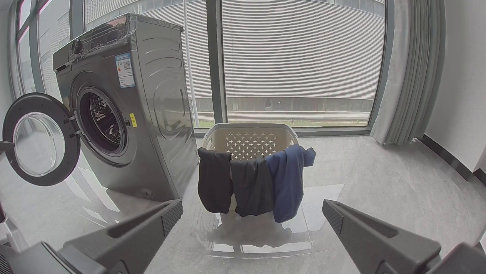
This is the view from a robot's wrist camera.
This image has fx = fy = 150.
- Taking the beige laundry basket located at <249, 140> as the reference, is the black garment located at <252, 183> farther or closer from the camera's point of view?
- closer
- Is the 0.3 metres finger gap wide enough to fit the black garment located at <252, 183>? Write 1 for yes and 0 for no.
- 1
- Express, in the camera's frame, the shift needed to bring the blue garment located at <286, 164> to the location of the beige laundry basket located at <249, 140>: left/right, up/down, forward/back. (Unit: m) No need to be exact.
- left: 0.12 metres, then up: 0.05 metres, then forward: 0.28 metres
- Which way, up or down in the image, would the beige laundry basket located at <249, 140> have to slide to end up at the black garment located at <252, 183>?
- down
